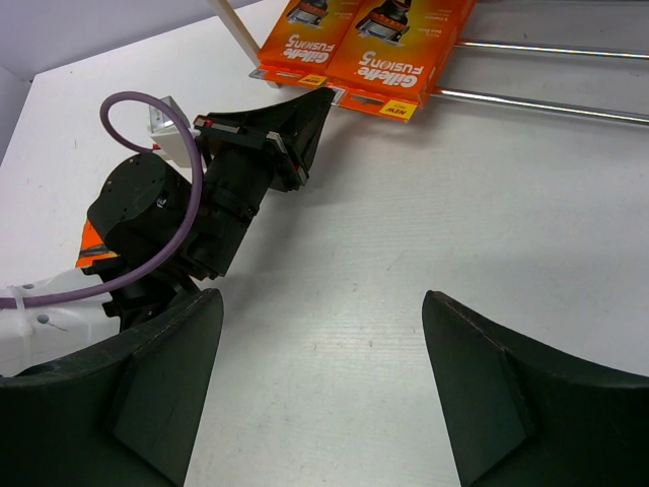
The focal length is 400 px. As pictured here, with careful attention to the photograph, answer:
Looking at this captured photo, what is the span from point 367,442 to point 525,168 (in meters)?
0.266

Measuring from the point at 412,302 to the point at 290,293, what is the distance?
11.9cm

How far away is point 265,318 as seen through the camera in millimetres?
395

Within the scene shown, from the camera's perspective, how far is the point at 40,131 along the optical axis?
0.697m

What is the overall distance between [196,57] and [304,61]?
25.5 cm

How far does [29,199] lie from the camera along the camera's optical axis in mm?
635

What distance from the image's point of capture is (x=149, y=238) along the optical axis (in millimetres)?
287

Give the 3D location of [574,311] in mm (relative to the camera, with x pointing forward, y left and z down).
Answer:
(294, -188, 52)

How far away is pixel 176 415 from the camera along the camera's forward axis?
0.344 ft

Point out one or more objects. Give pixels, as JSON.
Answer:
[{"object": "purple cable", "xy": [196, 183]}]

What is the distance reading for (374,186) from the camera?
39.7 cm

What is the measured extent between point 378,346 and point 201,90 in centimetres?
42.8

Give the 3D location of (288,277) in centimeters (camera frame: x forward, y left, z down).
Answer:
(40.0, 3.4, 3.5)

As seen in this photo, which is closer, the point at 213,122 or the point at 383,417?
the point at 383,417

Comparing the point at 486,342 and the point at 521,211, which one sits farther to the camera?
the point at 521,211

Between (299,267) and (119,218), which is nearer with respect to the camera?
(119,218)

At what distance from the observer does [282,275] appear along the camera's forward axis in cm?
40.3

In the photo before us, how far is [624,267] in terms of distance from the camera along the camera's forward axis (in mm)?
292
